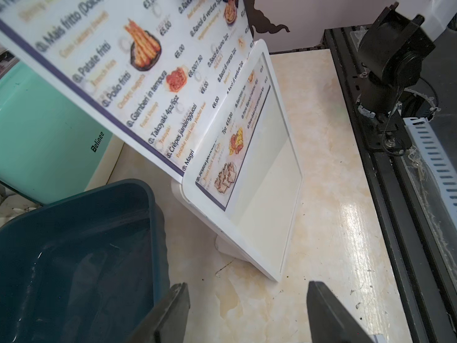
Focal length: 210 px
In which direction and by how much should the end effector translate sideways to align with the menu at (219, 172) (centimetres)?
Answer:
left by 2.0 cm
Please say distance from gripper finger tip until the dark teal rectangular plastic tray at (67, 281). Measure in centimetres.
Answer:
approx. 36.8 cm
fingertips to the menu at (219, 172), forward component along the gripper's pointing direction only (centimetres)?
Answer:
approx. 8.2 cm
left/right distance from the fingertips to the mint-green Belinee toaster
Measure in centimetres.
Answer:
left by 29.8 cm
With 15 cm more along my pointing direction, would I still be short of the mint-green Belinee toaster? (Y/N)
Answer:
Y
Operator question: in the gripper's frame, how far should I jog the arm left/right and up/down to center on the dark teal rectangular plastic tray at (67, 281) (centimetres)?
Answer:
left by 27.5 cm; down by 18.9 cm
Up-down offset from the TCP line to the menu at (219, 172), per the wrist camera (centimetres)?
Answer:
up by 2.0 cm
